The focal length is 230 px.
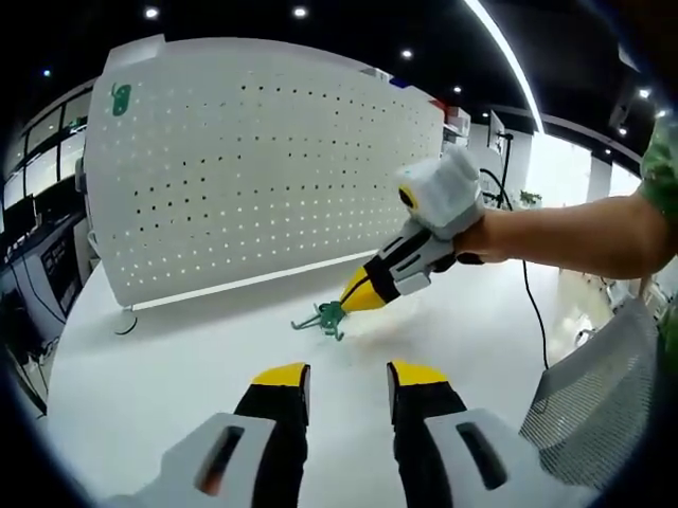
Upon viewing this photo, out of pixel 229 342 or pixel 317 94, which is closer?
pixel 229 342

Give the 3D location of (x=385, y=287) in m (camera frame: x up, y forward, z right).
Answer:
(-0.028, 0.216, 0.039)

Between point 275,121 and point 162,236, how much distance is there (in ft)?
0.75

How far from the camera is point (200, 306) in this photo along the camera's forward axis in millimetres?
282

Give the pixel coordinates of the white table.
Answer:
(149, 370)

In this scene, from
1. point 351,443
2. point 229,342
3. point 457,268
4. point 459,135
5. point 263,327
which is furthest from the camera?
point 459,135

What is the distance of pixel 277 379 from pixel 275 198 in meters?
0.28

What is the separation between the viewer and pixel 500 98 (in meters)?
2.77

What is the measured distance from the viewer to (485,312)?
32.7 cm

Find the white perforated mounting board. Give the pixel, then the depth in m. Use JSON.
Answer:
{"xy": [255, 170], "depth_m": 0.283}

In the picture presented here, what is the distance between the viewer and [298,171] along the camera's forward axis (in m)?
0.32

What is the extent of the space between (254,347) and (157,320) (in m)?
0.17

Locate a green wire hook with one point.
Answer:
(323, 315)

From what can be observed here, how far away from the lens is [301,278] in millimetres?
383

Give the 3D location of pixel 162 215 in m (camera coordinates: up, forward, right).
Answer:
(0.059, 0.225, -0.247)

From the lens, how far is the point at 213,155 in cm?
23.7

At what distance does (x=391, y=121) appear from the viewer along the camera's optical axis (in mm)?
372

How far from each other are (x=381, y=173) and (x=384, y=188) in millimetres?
35

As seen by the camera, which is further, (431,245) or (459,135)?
(459,135)

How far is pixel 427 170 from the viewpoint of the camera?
6.85 inches
